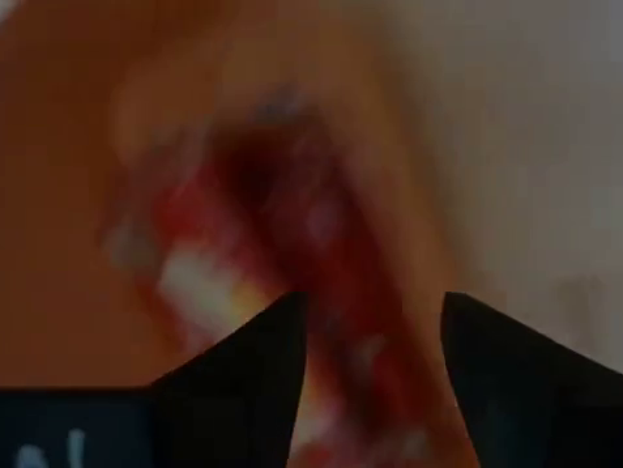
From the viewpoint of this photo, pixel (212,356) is 71 mm away.
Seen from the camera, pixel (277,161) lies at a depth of 177 mm.
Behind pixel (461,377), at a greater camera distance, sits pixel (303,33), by 88 mm.
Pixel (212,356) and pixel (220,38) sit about 161 mm from each other.
